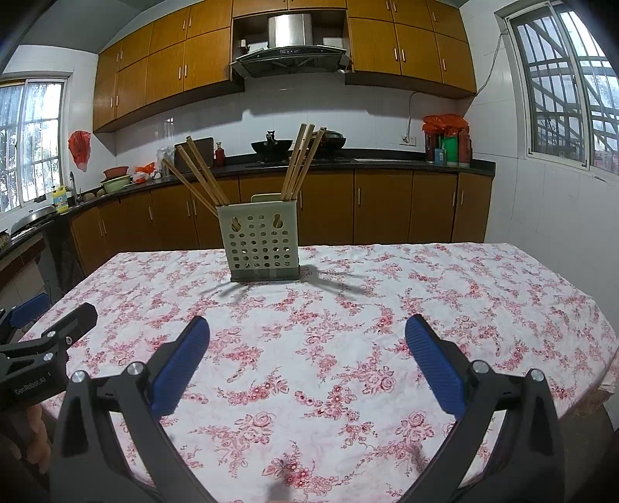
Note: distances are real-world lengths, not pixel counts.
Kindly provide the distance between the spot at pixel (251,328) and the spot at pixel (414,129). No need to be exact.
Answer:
2.2 m
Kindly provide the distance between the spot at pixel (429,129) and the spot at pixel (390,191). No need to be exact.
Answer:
0.9 m
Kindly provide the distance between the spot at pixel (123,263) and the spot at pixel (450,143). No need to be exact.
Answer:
2.3 m
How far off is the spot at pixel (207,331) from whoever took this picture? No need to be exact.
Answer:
0.1 m
